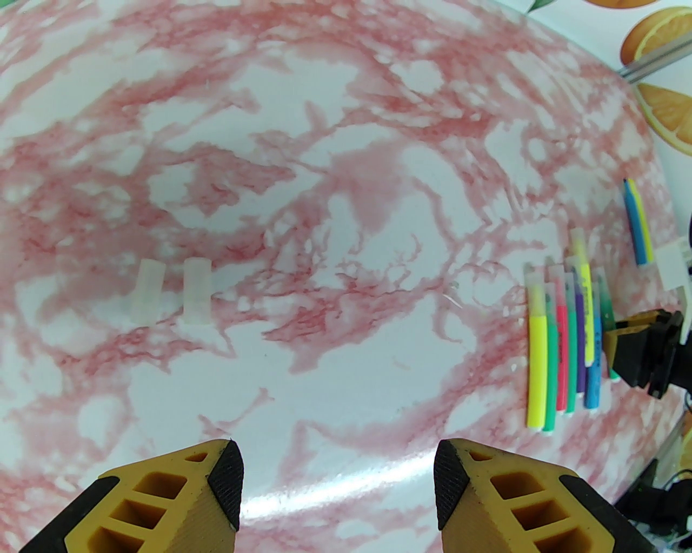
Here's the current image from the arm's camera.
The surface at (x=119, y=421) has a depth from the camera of 170 mm.
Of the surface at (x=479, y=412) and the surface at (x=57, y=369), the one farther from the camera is the surface at (x=479, y=412).
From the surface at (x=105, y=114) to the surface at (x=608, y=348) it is 474 mm.
